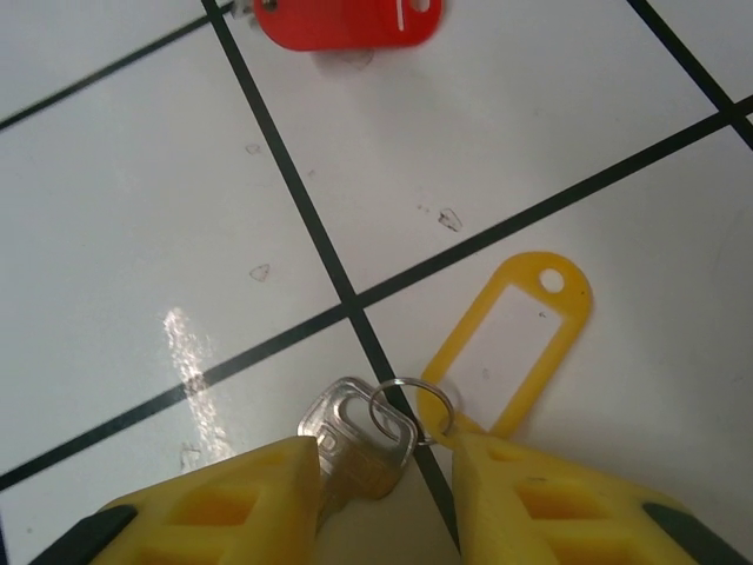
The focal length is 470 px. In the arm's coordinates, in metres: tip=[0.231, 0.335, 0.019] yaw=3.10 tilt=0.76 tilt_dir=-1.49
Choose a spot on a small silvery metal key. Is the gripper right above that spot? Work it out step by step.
Small silvery metal key: at (350, 445)
Spot straight below the gripper: (390, 456)
Offset right in the image ≈ -0.009 m
Offset up in the image ≈ 0.003 m
Image right, in the arm's axes = (cos(yaw), sin(yaw)) = (cos(3.10), sin(3.10)) = (-0.999, 0.042)
Image up, in the arm's axes = (-sin(yaw), cos(yaw)) = (-0.042, -0.999)
Move = offset right * image right + offset up * image up = -0.009 * (-0.999, 0.042) + 0.003 * (-0.042, -0.999) = (0.009, -0.003) m
Goal = tip + move = (0.231, 0.335) + (0.009, -0.003) = (0.240, 0.332) m
Distance to move = sqrt(0.009^2 + (-0.003)^2) = 0.009 m
Lined up (within 0.02 m)? 0.009 < 0.02, so yes
